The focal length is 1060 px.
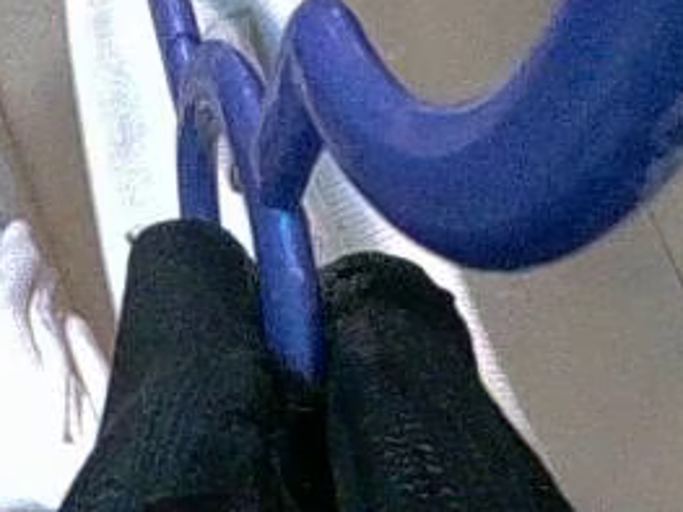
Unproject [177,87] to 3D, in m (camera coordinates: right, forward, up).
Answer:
(-0.019, 0.118, 0.019)

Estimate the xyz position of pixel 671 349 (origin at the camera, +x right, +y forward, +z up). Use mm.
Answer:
(296, 1007, -83)

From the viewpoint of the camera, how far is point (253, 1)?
136mm

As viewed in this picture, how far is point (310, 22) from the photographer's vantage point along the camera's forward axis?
73 mm

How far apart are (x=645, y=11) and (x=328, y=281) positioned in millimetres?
34

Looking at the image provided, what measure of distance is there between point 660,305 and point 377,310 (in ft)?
3.284

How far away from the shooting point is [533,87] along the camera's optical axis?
0.062 m

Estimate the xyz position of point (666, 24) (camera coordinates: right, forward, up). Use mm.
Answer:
(17, 58, 13)

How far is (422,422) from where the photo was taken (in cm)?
6.9

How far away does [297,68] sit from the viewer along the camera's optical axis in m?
0.072

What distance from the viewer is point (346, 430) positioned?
70mm

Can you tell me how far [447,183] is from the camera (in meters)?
0.063

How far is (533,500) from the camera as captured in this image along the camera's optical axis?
0.219 ft

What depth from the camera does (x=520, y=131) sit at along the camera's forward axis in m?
0.062
